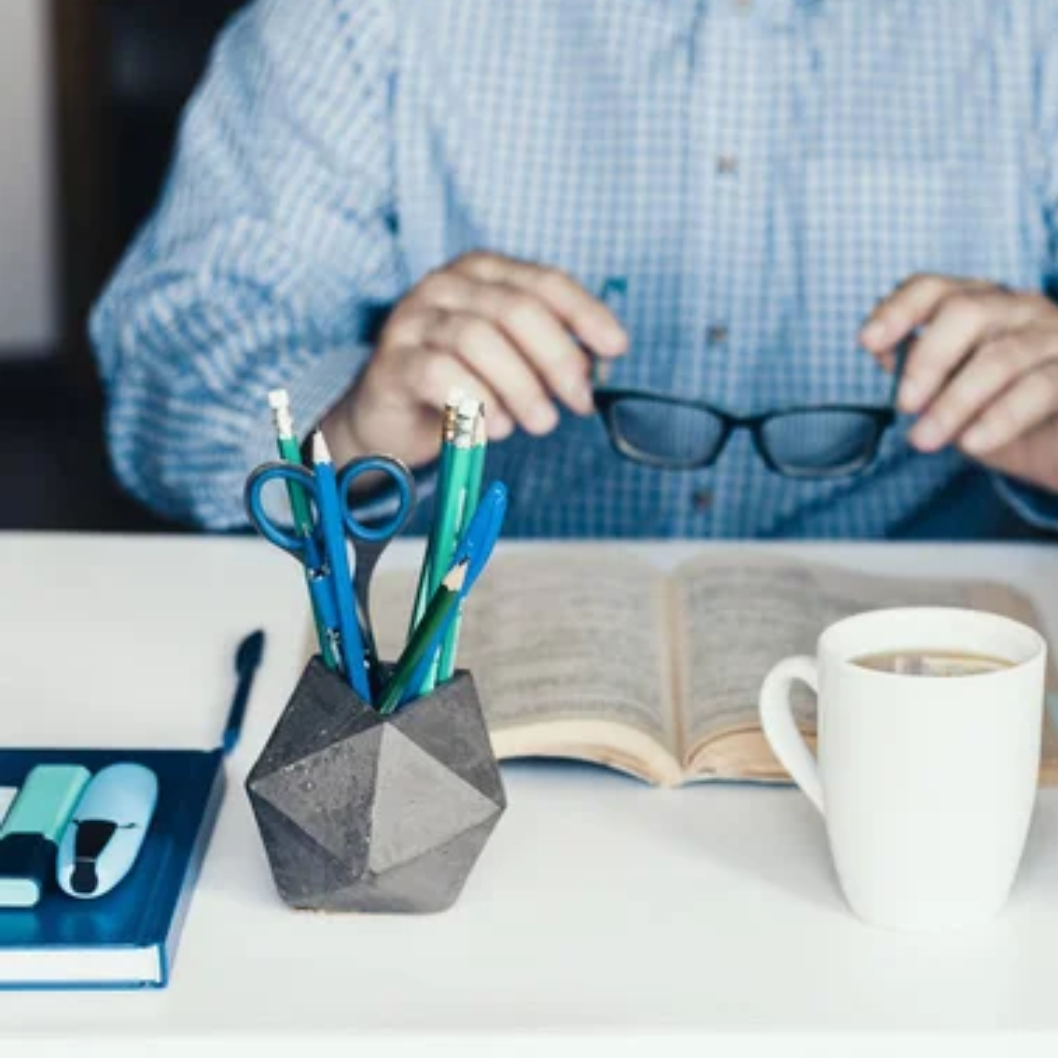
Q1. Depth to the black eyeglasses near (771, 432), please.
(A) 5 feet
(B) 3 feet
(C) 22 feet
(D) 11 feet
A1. A

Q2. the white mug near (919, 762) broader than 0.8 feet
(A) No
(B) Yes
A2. A

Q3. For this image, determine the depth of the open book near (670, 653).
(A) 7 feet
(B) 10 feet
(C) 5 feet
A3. C

